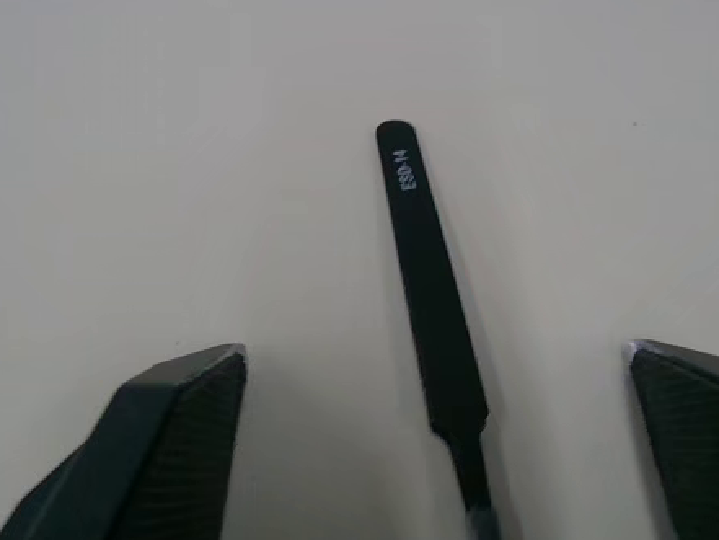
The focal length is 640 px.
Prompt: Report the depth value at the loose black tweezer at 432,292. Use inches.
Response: 4.2 inches

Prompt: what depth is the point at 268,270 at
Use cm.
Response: 11.5 centimetres

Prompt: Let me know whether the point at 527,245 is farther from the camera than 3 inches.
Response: Yep

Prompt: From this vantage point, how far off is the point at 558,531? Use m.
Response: 0.088 metres

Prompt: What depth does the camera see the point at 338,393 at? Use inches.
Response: 4.0 inches

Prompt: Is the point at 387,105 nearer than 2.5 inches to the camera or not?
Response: Nope

